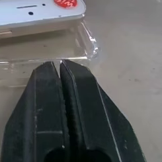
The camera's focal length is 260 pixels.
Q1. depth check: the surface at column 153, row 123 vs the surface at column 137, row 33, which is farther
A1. surface at column 137, row 33

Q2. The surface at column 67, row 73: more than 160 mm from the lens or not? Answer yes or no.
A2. No

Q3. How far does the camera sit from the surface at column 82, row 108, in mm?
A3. 69

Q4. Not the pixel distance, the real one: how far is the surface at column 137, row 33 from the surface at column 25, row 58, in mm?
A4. 63

